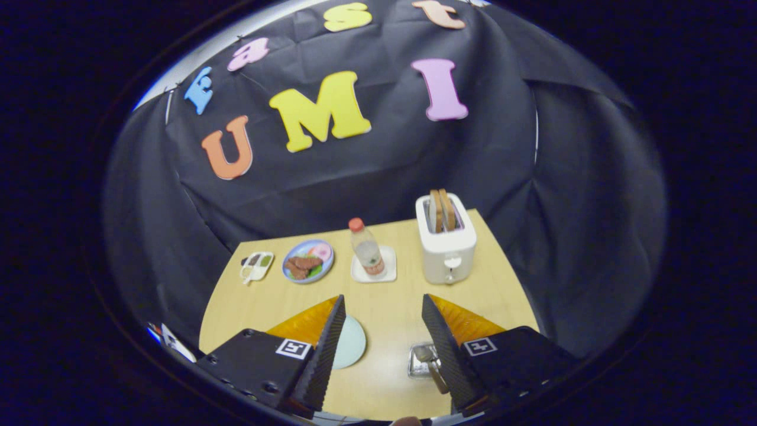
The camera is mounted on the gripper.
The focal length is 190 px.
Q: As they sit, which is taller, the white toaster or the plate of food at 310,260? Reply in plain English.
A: Of the white toaster and the plate of food at 310,260, the white toaster is taller.
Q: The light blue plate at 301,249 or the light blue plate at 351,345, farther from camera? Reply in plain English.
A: Measured from the camera, the farther of the light blue plate at 301,249 and the light blue plate at 351,345 is the light blue plate at 301,249.
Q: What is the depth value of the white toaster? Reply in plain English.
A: From where the picture was taken, the white toaster is about 0.376 meters away.
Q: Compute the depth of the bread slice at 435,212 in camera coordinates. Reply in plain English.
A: Looking through the camera, the bread slice at 435,212 is about 0.434 meters away.
